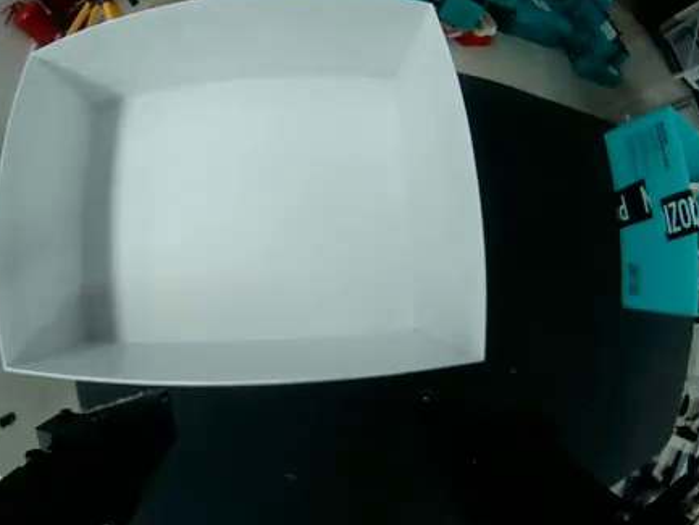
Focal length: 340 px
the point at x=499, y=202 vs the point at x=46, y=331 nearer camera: The point at x=46, y=331.
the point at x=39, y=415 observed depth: 36 inches.
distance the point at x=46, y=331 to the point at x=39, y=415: 55 inches.
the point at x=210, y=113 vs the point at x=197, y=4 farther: The point at x=210, y=113.
